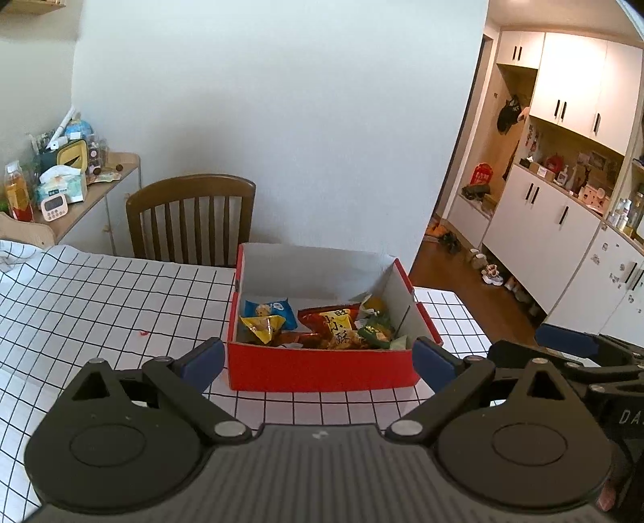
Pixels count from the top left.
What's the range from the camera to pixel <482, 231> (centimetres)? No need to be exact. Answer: 248 centimetres
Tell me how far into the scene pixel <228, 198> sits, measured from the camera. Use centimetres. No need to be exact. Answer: 101 centimetres
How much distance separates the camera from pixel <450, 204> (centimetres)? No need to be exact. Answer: 293 centimetres
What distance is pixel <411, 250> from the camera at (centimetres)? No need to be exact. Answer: 146 centimetres
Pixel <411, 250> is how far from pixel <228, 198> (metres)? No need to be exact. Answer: 0.91 metres
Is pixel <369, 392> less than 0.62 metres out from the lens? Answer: yes
